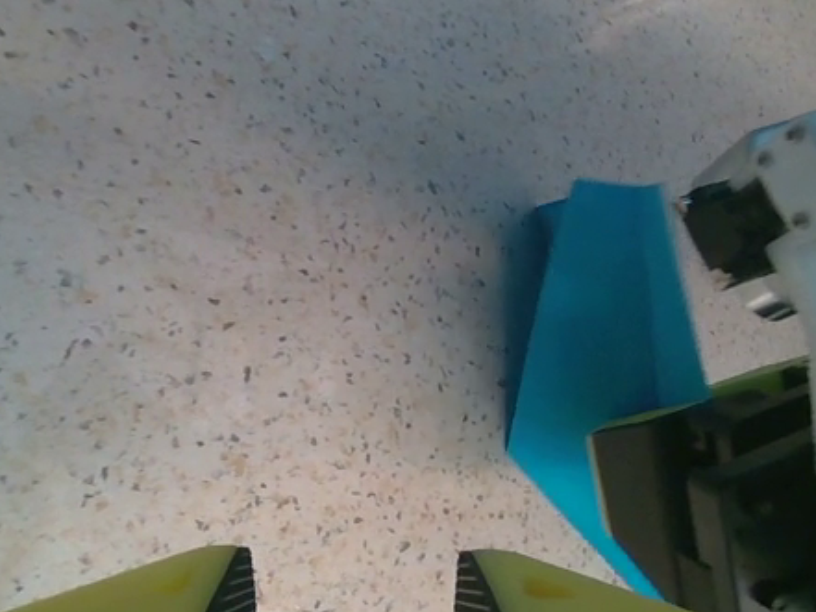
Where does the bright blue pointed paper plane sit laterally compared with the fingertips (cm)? right 8.3
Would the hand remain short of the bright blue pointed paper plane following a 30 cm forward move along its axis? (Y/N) N.
